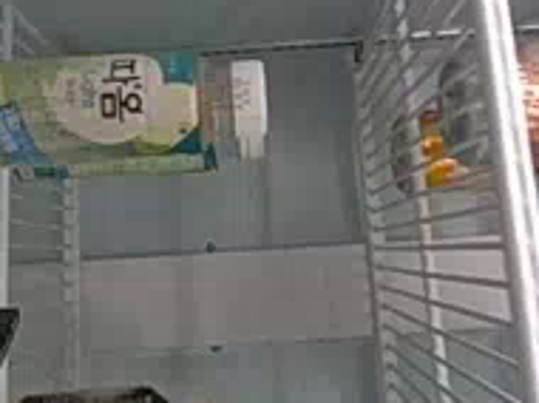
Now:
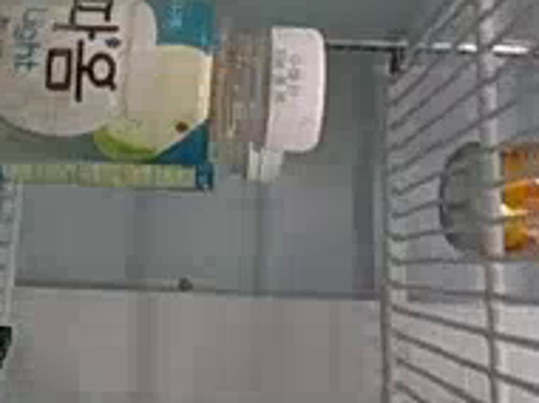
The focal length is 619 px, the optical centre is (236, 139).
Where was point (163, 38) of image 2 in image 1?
[166, 79]
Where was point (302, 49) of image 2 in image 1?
[249, 75]
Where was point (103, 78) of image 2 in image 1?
[134, 107]
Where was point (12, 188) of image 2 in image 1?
[70, 185]
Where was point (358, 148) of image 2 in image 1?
[338, 125]
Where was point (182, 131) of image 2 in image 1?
[183, 133]
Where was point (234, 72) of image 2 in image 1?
[210, 94]
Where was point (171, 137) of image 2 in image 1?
[177, 137]
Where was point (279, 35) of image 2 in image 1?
[236, 67]
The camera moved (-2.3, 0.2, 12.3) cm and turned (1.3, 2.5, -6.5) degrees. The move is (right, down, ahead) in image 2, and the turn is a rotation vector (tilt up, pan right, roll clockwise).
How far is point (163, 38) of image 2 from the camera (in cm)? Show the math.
Match in image 1: (166, 79)
Lens distortion: small
With the camera's turn undone = (166, 79) rotated by (-1.3, -2.5, 6.5) degrees = (145, 84)
Disparity in y = 84 - 38 = 46 px
Pixels from centre = 84 - 139 = -55 px
Depth = (focal length × move down - pixels from centre × move ahead) / disparity = (619 × 0.2 - (-55) × 12.3) / 46 = (123.8 - (-676.5)) / 46 = 800.3 / 46 = 17.4 cm
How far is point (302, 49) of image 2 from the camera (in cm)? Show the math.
Match in image 1: (249, 75)
Lens distortion: small
With the camera's turn undone = (249, 75) rotated by (-1.3, -2.5, 6.5) degrees = (228, 89)
Disparity in x = 228 - 302 = -74 px
Pixels from centre = 228 - 236 = -8 px
Depth = (focal length × move right - pixels from centre × move ahead) / disparity = (619 × (-2.3) - (-8) × 12.3) / (-74) = (-1423.7 - (-98.4)) / (-74) = -1325.3 / (-74) = 17.9 cm
